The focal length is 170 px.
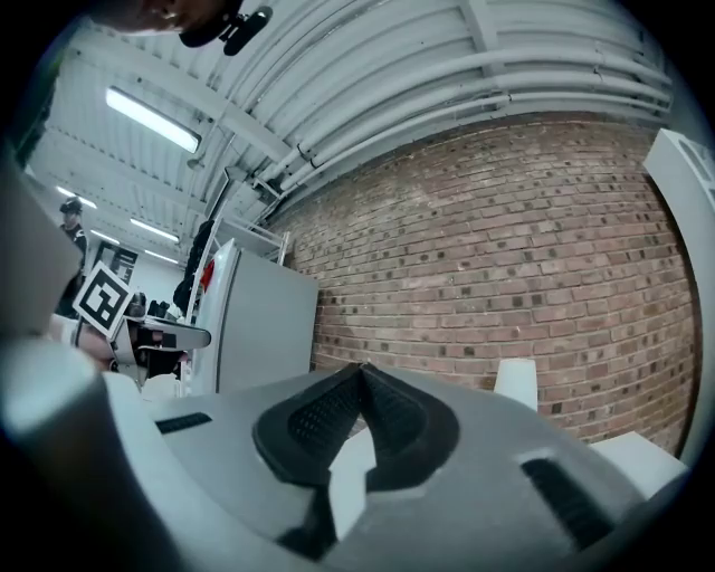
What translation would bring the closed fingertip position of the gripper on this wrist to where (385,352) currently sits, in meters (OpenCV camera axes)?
(0.126, 0.271, 0.634)

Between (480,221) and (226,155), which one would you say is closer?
(480,221)

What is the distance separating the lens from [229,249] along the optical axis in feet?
1.93

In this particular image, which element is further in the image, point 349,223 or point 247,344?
point 349,223

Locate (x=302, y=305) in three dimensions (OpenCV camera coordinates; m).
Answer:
(-0.316, 0.128, 0.892)

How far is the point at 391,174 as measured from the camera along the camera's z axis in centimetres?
103.2

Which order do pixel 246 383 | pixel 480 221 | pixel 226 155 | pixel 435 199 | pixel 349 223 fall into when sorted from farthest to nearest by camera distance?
pixel 226 155
pixel 349 223
pixel 435 199
pixel 480 221
pixel 246 383

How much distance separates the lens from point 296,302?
864 mm

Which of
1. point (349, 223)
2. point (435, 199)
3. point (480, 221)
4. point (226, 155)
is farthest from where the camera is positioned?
point (226, 155)

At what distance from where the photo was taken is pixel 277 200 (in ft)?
5.53

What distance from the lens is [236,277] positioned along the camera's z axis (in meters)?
0.61

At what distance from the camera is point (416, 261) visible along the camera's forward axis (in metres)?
0.78

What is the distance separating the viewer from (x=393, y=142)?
107.6cm

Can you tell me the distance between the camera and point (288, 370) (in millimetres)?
769

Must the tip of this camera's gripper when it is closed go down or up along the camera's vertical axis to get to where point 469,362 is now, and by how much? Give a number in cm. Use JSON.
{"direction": "down", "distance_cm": 25.1}

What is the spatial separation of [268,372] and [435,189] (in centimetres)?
125.5

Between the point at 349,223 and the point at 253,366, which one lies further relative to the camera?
the point at 349,223

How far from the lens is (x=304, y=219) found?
1.51 m

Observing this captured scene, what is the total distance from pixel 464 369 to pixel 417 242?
596 millimetres

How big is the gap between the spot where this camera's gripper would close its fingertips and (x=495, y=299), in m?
0.69

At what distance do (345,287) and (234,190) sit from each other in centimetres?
192.2

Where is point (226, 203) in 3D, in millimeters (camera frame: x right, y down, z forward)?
(-981, -574, 986)

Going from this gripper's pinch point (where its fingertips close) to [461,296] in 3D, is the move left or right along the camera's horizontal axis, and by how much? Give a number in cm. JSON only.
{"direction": "right", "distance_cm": 41.9}

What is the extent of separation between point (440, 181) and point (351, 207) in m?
0.62

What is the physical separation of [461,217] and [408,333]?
59.5cm

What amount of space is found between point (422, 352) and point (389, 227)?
0.67m

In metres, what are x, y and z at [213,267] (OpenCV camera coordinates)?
(-0.708, -0.070, 0.670)
